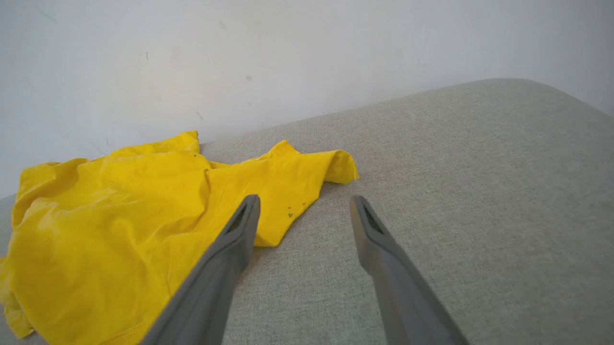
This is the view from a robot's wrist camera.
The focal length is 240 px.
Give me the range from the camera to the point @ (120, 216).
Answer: Approx. 20.6 cm.
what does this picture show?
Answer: It shows two dark gripper fingers over a grey fabric surface with a rumpled yellow cloth on it, against a pale wall.
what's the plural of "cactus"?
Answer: Cacti or cactuses
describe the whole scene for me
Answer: A crumpled yellow cloth lies on the left side of a grey fabric-covered surface, with a plain pale wall behind it. Two dark gripper fingers reach in from the bottom of the frame. The right side of the grey surface is clear.
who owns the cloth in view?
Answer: I can't tell who owns it from a photo.
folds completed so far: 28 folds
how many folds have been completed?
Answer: 28 folds have been completed.
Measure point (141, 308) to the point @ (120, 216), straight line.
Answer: Approx. 8.6 cm.
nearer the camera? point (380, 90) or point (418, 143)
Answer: Point (418, 143).
